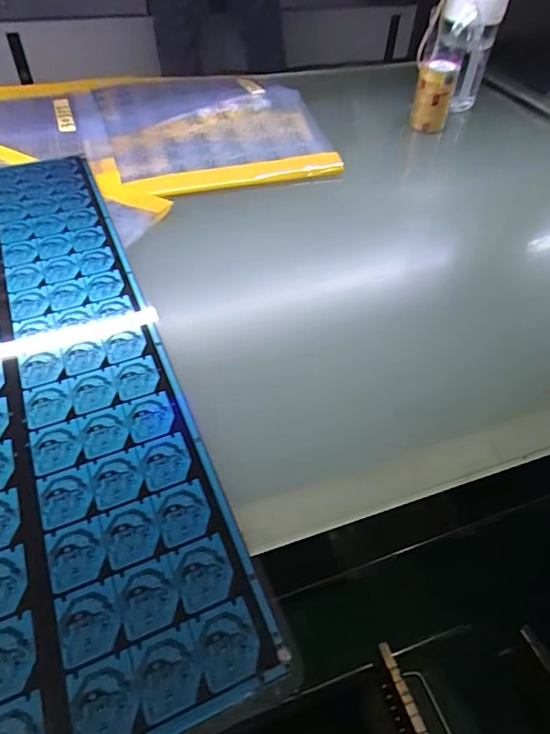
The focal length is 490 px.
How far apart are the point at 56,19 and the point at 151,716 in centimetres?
164.4

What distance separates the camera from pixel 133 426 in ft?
1.149

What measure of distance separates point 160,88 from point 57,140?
7.83 inches

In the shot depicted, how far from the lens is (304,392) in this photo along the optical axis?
100.9 cm

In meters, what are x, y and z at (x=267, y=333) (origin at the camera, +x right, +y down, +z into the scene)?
(-0.014, -0.064, 0.917)

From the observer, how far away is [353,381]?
98.9 cm

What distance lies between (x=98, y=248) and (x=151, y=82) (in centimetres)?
43.1

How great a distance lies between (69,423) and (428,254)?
623mm

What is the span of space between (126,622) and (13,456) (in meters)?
0.140

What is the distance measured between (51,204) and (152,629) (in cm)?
45.2

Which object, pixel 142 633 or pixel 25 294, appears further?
pixel 25 294

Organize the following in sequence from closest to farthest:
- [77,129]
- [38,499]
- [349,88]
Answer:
1. [38,499]
2. [77,129]
3. [349,88]

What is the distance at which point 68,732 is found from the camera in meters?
0.234

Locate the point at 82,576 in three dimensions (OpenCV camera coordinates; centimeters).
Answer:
(-11.1, 12.1, 28.0)

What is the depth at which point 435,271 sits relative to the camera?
809 mm

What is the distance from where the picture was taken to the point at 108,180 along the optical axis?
0.580 m

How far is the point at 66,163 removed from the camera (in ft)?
1.922

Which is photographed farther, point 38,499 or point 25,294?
point 25,294

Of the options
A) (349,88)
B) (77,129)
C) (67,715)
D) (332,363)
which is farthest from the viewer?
(332,363)

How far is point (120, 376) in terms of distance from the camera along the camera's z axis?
0.378 meters

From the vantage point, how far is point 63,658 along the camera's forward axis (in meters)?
0.254

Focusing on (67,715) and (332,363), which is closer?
(67,715)

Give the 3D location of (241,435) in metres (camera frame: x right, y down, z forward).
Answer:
(-0.072, 0.149, 1.060)
